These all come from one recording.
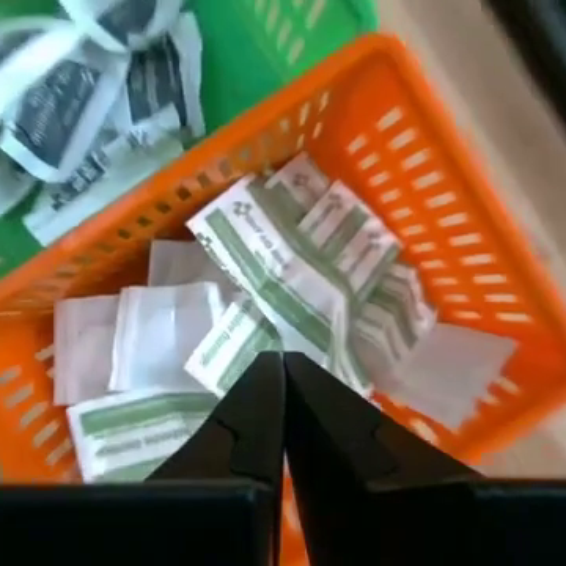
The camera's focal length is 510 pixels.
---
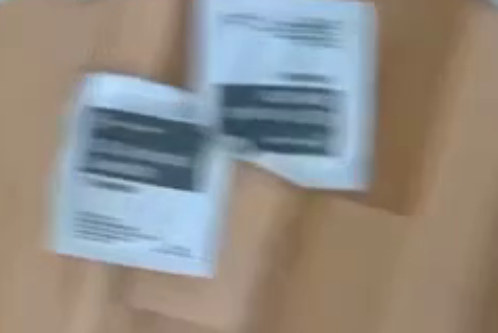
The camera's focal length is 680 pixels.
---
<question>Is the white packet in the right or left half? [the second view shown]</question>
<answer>left</answer>
